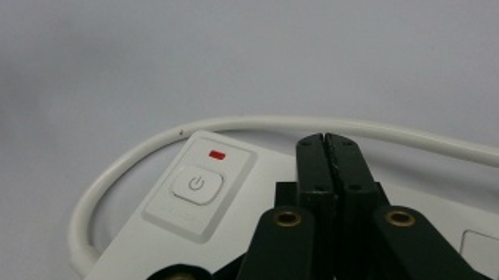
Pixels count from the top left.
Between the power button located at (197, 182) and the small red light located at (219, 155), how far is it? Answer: Looks like 0.5in.
